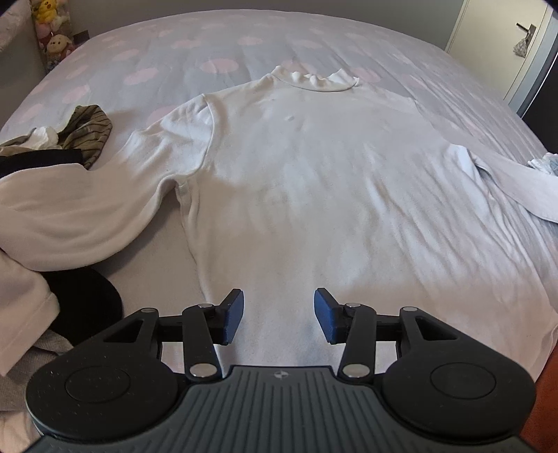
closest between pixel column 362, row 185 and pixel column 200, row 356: Pixel column 200, row 356.
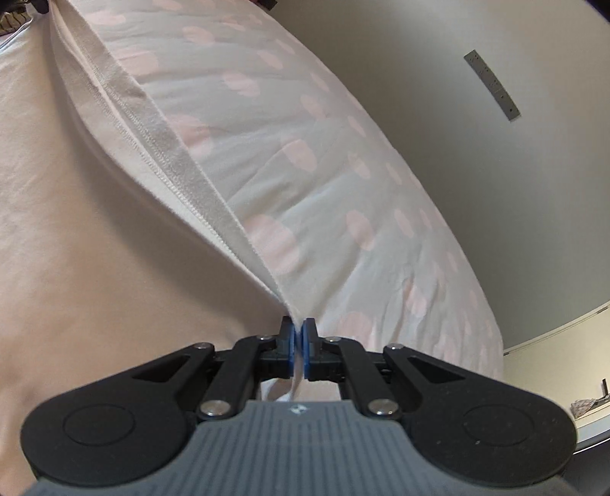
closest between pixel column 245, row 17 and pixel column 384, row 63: Pixel column 245, row 17.
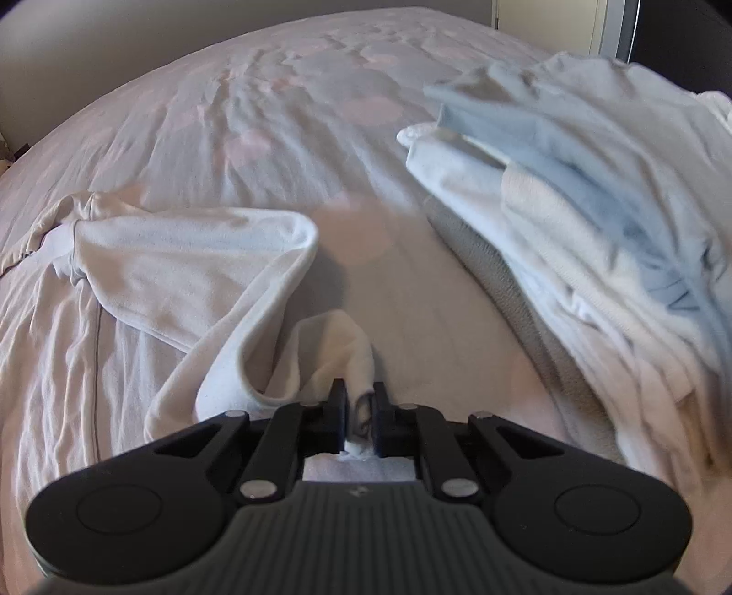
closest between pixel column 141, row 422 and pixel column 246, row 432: Pixel column 246, row 432.
